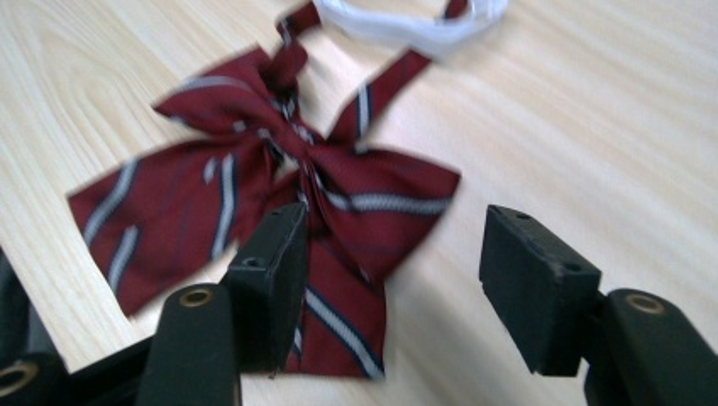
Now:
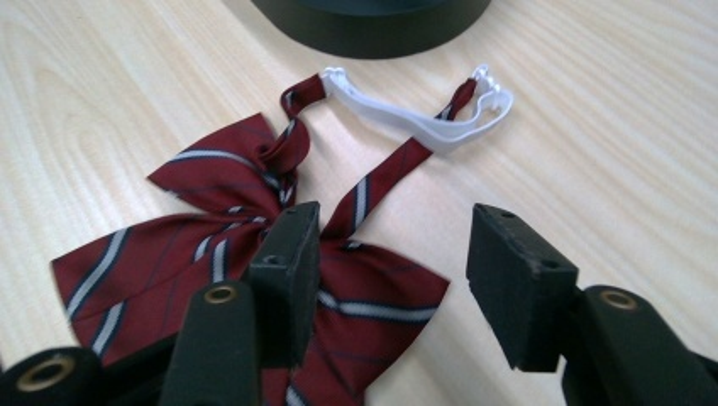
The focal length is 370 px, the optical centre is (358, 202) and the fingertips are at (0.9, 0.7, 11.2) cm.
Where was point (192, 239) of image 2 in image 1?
[200, 162]
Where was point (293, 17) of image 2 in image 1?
out of view
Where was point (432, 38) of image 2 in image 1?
out of view
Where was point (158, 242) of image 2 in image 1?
[168, 170]
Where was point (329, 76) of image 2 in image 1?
[322, 1]
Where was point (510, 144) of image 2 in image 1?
[510, 46]
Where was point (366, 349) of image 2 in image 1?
[382, 240]
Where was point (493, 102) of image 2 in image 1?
[487, 7]
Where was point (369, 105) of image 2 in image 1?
[363, 20]
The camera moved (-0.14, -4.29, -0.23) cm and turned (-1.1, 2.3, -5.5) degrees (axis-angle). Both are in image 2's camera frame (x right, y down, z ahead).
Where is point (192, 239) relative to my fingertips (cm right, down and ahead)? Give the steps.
In image 1: (200, 162)
Lens distortion: small
Without the rotation = (200, 162) rotated by (1.1, -2.3, 5.5) degrees = (187, 138)
Disparity in y = 138 − 239 = -101 px
Pixels from centre = 138 − 202 = -64 px
Depth = (focal length × move down − pixels from centre × move ahead) / disparity = (370 × (-4.29) − (-64) × (-0.23)) / (-101) = (-1587.3 − 14.72) / (-101) = -1602.02 / (-101) = 15.9 cm
Right of the camera = (x − centre x) × depth / focal length = (192 − 358) × 15.9 / 370 = -7.1 cm
Down from the camera = (y − centre y) × depth / focal length = (239 − 202) × 15.9 / 370 = 1.6 cm
Offset = (right, down, depth) − fingertips = (-7.1, 1.6, 15.9) − (0.9, 0.7, 11.2) = (-8.0, 0.9, 4.7) cm
Between the fingers? no
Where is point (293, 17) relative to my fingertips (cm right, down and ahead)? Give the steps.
In image 1: out of view, so can't triangulate
Depth by eye ≈ 18.7 cm
Right of the camera = (x − centre x) × depth / focal length = (293 − 358) × 18.7 / 370 = -3.3 cm
Down from the camera = (y − centre y) × depth / focal length = (17 − 202) × 18.7 / 370 = -9.3 cm
Offset = (right, down, depth) − fingertips = (-3.3, -9.3, 18.7) − (0.9, 0.7, 11.2) = (-4.2, -10.0, 7.5) cm
Between the fingers? no
